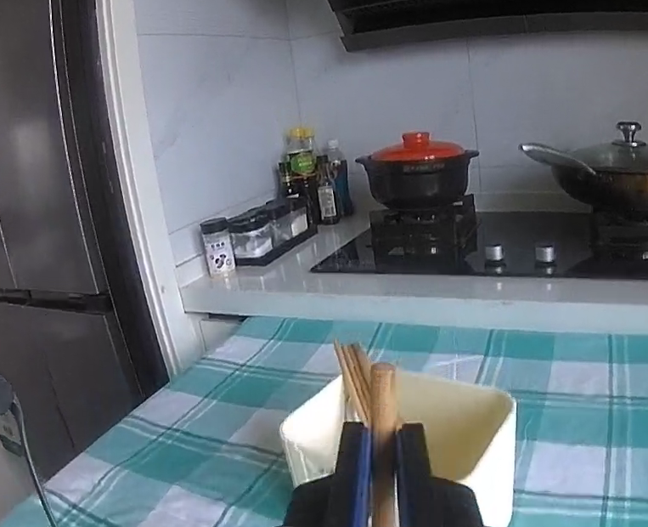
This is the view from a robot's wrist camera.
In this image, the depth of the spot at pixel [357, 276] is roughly 91.2 cm.
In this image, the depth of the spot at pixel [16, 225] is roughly 116.8 cm.
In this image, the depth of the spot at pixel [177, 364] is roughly 100.7 cm.
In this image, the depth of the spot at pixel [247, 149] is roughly 121.0 cm.
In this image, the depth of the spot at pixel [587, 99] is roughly 107.2 cm.
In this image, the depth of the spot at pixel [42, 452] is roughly 158.2 cm.
